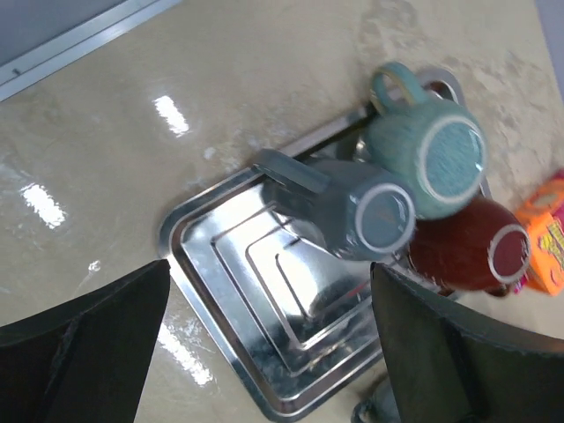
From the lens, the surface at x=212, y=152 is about 296 mm away.
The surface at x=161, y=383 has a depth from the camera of 311 mm.
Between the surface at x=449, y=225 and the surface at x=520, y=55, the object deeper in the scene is the surface at x=520, y=55.
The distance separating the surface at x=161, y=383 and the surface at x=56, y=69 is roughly 275 mm.
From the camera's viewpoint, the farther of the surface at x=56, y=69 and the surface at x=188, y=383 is the surface at x=188, y=383.
